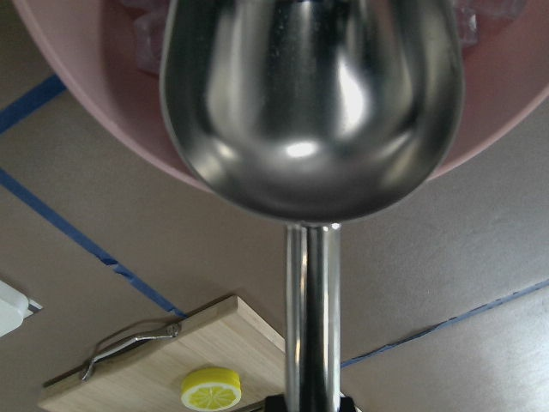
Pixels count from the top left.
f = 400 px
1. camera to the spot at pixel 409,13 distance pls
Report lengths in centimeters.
11.9 cm
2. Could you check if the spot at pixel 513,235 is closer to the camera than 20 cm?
no
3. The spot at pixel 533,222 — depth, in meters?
0.345 m
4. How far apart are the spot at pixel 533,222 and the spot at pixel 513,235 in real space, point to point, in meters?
0.019 m
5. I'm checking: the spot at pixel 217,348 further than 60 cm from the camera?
no
